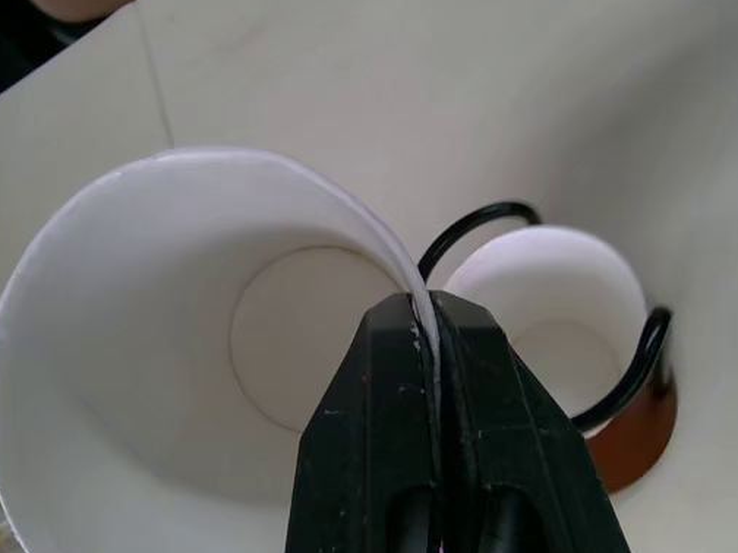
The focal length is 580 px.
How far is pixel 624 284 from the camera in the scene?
0.697ft

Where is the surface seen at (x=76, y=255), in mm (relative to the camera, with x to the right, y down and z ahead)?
(-47, -3, 91)

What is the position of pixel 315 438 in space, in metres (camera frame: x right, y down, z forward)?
(-0.006, 0.018, 0.064)

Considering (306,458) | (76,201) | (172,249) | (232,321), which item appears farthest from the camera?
(232,321)

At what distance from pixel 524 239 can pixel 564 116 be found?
0.506 ft

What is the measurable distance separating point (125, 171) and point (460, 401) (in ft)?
0.19

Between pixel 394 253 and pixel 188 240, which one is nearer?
pixel 394 253

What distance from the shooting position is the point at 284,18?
47.4 cm

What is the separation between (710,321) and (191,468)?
0.810ft

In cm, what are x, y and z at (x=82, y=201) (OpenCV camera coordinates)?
(-4.2, -1.1, 8.5)

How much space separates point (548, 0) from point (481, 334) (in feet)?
1.21

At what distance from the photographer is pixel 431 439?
6.3 centimetres

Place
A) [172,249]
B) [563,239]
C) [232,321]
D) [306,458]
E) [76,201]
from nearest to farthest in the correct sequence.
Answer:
[306,458], [76,201], [172,249], [232,321], [563,239]

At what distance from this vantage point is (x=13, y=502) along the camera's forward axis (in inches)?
3.39

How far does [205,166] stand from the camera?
8.3 cm

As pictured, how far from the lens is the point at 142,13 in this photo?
21.91 inches

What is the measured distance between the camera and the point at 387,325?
0.08m

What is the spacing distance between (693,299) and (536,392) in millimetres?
246

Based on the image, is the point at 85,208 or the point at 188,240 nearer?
the point at 85,208

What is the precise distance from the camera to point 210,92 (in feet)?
1.55

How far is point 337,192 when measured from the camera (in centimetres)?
8.5

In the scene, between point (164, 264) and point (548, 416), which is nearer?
point (548, 416)
